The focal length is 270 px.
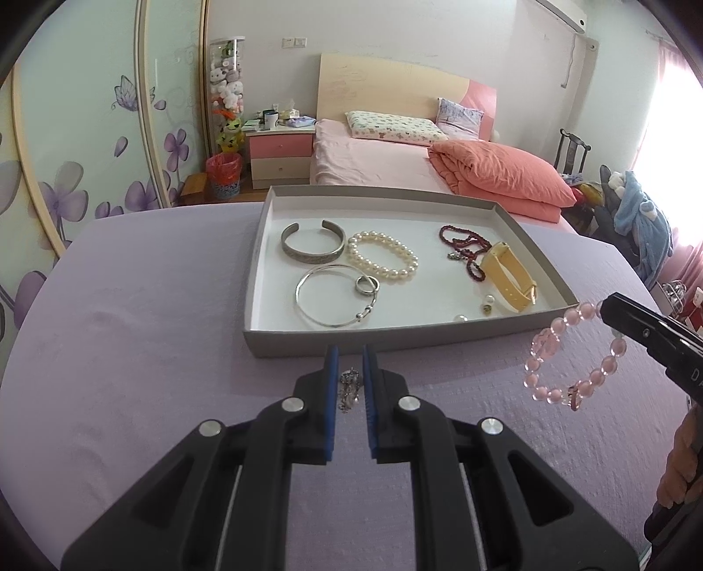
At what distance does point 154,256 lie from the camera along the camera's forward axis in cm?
24.7

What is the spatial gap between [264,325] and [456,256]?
0.714 ft

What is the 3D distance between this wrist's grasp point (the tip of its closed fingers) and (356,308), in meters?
0.099

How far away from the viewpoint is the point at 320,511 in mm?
118

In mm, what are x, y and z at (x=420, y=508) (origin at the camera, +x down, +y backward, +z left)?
(51, -45, -16)

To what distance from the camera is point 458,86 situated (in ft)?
5.210

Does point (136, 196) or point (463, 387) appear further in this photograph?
point (136, 196)

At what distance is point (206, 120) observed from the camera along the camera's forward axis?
61.31 inches

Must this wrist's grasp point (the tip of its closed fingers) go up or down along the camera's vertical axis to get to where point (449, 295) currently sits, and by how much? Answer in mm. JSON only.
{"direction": "up", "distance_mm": 26}

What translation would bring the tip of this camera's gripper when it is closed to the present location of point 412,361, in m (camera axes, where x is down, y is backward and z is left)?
(0.023, -0.068, -0.048)

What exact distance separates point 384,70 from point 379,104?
282 millimetres

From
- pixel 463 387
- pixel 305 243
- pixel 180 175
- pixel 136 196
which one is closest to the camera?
pixel 463 387

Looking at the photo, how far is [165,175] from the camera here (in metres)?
1.186

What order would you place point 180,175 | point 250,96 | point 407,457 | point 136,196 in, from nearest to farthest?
point 407,457 → point 136,196 → point 180,175 → point 250,96

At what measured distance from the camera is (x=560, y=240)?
38.6 centimetres

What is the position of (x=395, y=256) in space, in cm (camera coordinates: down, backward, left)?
(-3.2, -28.1, -4.8)

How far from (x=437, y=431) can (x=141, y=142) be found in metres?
1.541

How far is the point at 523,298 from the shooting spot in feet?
0.751

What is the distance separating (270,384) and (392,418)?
4.87 inches

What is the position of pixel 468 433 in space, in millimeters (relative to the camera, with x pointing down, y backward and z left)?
(46, -69, -37)

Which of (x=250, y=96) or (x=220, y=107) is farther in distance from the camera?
(x=250, y=96)

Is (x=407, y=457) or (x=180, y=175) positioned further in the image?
(x=180, y=175)

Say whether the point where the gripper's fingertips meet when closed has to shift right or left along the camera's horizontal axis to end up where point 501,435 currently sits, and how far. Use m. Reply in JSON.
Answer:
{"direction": "right", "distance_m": 0.043}

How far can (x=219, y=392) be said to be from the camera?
0.537ft

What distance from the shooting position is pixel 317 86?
1583 millimetres

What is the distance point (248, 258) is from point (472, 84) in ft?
7.735

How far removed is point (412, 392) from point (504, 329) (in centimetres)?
10.2
